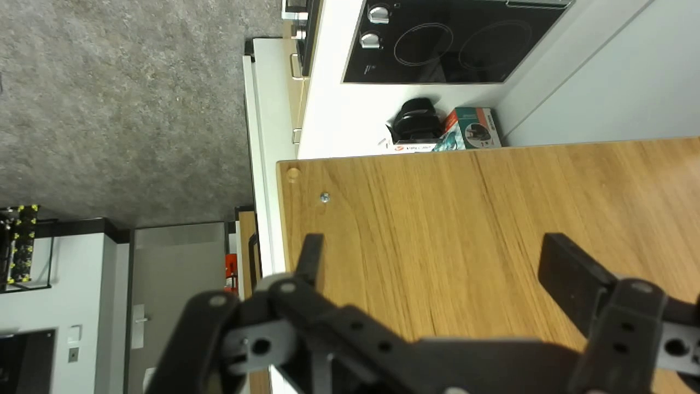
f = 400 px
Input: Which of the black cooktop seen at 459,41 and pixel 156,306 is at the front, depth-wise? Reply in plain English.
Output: Measured from the camera, the closer of the black cooktop seen at 459,41 and pixel 156,306 is the black cooktop seen at 459,41.
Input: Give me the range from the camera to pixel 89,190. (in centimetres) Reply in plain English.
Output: From the viewpoint of this photo, pixel 89,190 is 340 cm away.
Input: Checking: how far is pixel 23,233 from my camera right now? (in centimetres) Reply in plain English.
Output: The z-distance from the camera to pixel 23,233 is 340 cm.
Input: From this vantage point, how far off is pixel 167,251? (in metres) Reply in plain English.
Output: In camera coordinates, pixel 167,251 has a depth of 4.23 m.
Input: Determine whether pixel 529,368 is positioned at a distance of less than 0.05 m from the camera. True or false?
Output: false
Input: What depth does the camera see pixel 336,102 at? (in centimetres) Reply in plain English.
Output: Along the camera's viewing axis, pixel 336,102 is 121 cm out.
